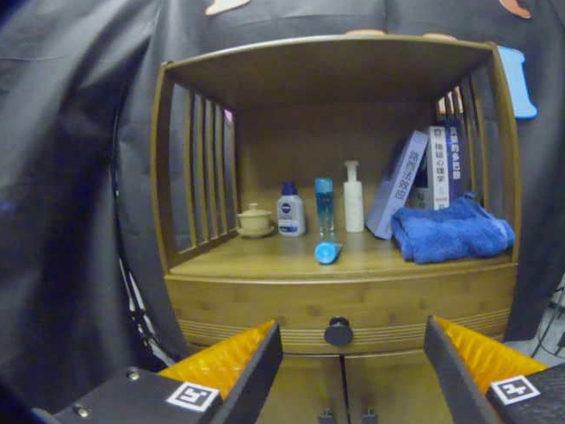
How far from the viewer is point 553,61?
515 millimetres

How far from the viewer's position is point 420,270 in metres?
0.338

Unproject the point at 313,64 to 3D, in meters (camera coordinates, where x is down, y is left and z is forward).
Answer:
(-0.303, -0.039, 0.440)

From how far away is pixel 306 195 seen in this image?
72.2 cm

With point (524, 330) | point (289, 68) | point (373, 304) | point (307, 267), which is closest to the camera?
point (373, 304)

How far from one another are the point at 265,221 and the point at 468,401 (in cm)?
61.1

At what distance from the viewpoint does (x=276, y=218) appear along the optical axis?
2.436 ft

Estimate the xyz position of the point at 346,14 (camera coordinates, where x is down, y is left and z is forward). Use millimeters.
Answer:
(-718, -145, 664)

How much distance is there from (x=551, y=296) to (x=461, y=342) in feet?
3.785

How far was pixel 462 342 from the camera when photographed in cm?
9.4

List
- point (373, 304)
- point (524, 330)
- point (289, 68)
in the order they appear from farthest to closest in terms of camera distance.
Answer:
point (524, 330)
point (289, 68)
point (373, 304)

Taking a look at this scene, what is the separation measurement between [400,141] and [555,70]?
0.796m

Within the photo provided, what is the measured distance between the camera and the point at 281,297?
1.219ft

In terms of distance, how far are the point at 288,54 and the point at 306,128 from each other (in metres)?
0.312

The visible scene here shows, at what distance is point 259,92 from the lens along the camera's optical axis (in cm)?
58.4

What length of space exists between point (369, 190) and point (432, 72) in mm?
367

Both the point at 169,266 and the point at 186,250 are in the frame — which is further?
the point at 186,250

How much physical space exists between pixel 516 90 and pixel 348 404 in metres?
1.073

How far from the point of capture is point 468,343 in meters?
0.091

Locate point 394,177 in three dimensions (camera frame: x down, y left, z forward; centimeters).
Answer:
(-8.4, -22.5, 54.2)

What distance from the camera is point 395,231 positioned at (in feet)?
1.475

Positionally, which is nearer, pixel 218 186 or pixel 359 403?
pixel 359 403
